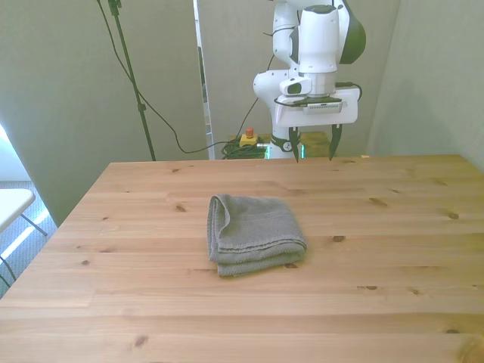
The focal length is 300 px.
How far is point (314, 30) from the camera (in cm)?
61.6
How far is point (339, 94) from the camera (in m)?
0.693
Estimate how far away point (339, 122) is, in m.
0.723
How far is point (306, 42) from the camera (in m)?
0.634
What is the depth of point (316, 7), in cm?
61.5
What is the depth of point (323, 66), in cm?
64.4
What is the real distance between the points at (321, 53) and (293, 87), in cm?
8.8
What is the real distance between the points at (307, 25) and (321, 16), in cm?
3.2
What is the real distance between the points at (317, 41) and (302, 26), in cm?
5.1
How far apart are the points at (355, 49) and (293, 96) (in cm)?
18.7
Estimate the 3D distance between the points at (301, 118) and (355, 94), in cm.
13.3
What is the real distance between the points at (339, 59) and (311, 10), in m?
0.156
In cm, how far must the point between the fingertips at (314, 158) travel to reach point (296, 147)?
6.4
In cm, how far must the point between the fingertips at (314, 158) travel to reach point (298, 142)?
6.8
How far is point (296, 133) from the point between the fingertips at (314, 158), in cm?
9.0
